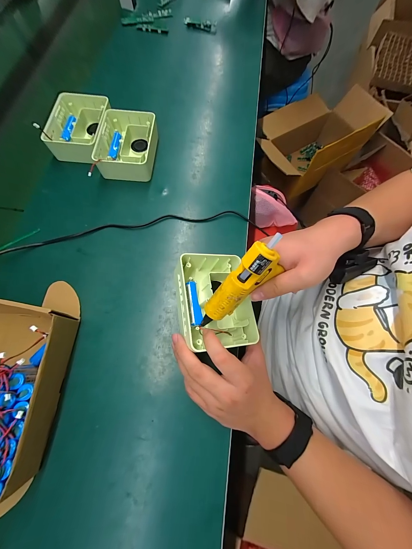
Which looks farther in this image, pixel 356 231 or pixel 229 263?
pixel 229 263

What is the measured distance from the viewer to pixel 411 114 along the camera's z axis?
1059 millimetres

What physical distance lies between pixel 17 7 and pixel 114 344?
121.4cm

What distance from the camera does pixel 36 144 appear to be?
46.3 centimetres

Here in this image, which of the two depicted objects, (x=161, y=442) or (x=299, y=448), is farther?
(x=161, y=442)

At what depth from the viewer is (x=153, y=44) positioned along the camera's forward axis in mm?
602

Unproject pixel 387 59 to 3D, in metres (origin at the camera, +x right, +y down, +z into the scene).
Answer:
(1.057, -1.256, 1.252)

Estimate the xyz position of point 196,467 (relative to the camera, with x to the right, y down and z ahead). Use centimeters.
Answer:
(-1.3, 26.5, 29.6)

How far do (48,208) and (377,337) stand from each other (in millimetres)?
586

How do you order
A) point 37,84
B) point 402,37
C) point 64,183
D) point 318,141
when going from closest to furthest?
point 64,183 → point 37,84 → point 318,141 → point 402,37

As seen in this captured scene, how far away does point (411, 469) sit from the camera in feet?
0.75

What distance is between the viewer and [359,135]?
32.04 inches

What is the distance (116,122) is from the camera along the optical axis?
466 mm

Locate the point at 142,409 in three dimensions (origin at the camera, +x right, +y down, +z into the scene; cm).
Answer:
(-9.3, 19.8, 31.6)

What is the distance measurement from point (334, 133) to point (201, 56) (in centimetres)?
77.4

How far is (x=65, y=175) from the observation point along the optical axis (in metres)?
0.45

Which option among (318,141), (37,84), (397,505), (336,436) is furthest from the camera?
(318,141)

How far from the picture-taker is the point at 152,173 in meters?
0.45

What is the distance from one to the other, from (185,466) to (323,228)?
1.219 feet

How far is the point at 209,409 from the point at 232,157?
49.7cm

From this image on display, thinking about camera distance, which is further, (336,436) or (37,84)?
(37,84)

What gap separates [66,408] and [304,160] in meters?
1.30

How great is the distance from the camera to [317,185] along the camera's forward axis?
1.05 m
